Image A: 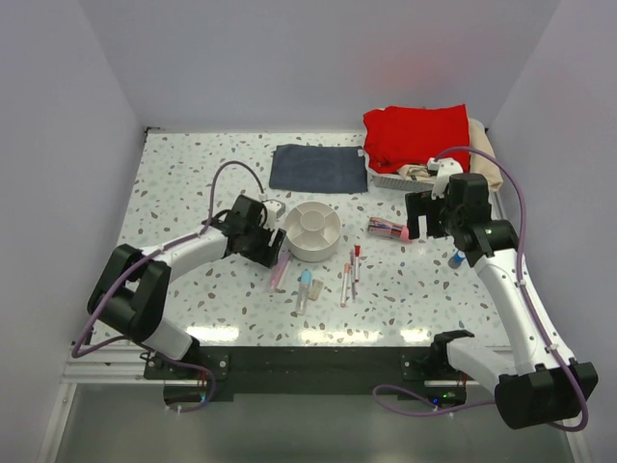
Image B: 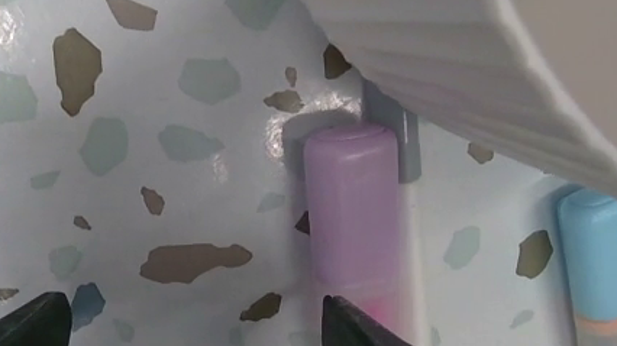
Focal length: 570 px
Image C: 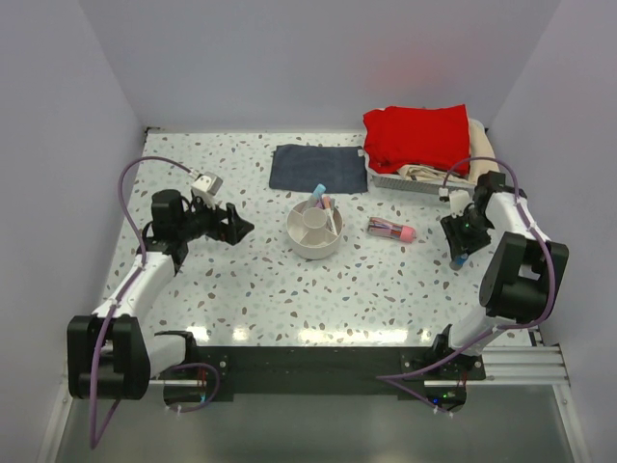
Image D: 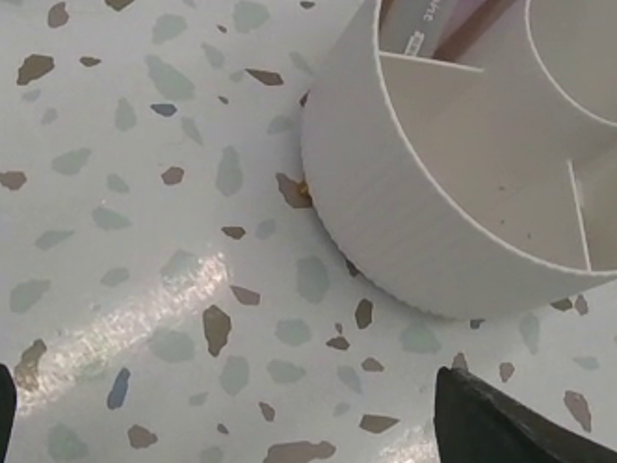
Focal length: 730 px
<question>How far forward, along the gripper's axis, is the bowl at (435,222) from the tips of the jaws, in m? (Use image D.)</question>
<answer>Roughly 0.091 metres</answer>
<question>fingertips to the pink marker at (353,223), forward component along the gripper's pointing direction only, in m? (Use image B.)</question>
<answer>Roughly 0.015 metres</answer>
